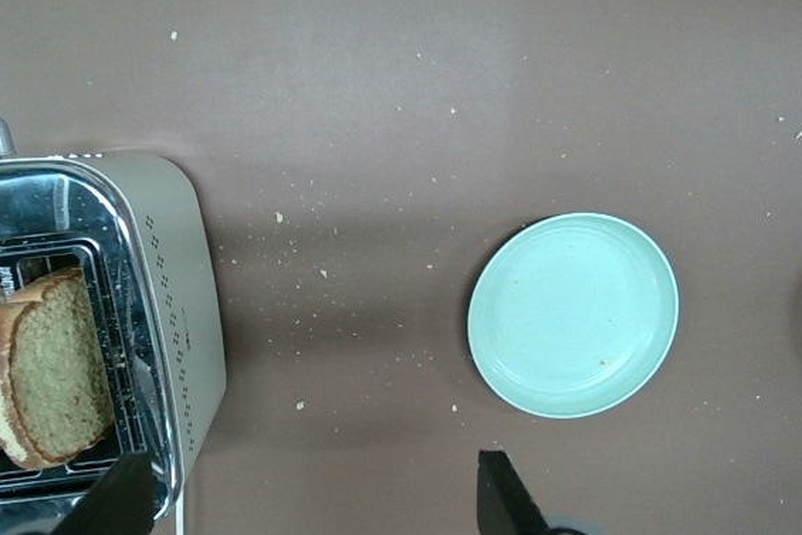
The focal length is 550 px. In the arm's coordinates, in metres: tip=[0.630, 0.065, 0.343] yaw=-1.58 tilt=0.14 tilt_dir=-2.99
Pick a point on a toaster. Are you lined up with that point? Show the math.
Toaster: pixel (169, 304)
Where the gripper would land: (332, 237)
Error right in the image ≈ -0.106 m
Error up in the image ≈ -0.013 m
Image right, in the arm's axes = (cos(yaw), sin(yaw)) = (cos(-1.58), sin(-1.58)) = (-0.009, -1.000)
Image up, in the arm's axes = (-sin(yaw), cos(yaw)) = (1.000, -0.009)
Move = error right * image right + error up * image up = -0.106 * (-0.009, -1.000) + (-0.013) * (1.000, -0.009) = (-0.012, 0.106) m
Target = tip + move = (0.630, 0.065) + (-0.012, 0.106) = (0.618, 0.171) m
Length of the move = sqrt((-0.012)^2 + 0.106^2) = 0.107 m
Lined up (within 0.02 m)? 0.107 >= 0.02, so no
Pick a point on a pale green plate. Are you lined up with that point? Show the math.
Pale green plate: pixel (574, 315)
Where the gripper would land: (332, 237)
Error right in the image ≈ 0.229 m
Error up in the image ≈ -0.080 m
Image right, in the arm's axes = (cos(yaw), sin(yaw)) = (cos(-1.58), sin(-1.58)) = (-0.009, -1.000)
Image up, in the arm's axes = (-sin(yaw), cos(yaw)) = (1.000, -0.009)
Move = error right * image right + error up * image up = 0.229 * (-0.009, -1.000) + (-0.080) * (1.000, -0.009) = (-0.082, -0.228) m
Target = tip + move = (0.630, 0.065) + (-0.082, -0.228) = (0.548, -0.163) m
Length of the move = sqrt((-0.082)^2 + (-0.228)^2) = 0.242 m
Lined up (within 0.02 m)? 0.242 >= 0.02, so no
